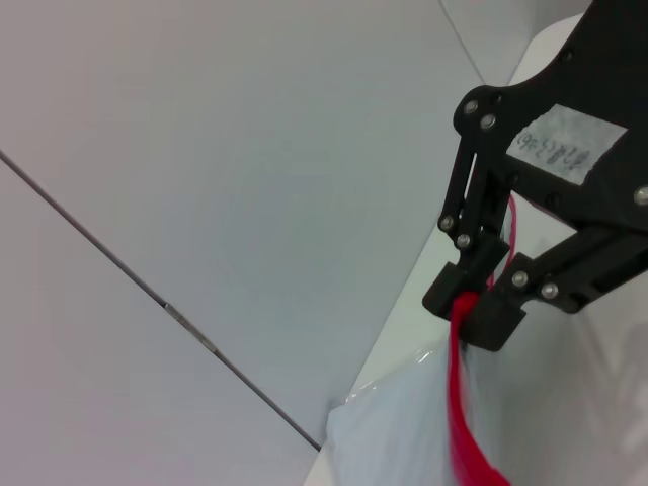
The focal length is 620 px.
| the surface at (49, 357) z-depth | 31.5 cm |
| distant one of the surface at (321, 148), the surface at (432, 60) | the surface at (432, 60) |
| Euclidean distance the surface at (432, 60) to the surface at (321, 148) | 17.8 cm |
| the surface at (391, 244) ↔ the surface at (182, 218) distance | 19.2 cm |
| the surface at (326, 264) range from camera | 44.9 cm |
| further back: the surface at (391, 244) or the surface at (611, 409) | the surface at (391, 244) |
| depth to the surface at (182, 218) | 37.1 cm |
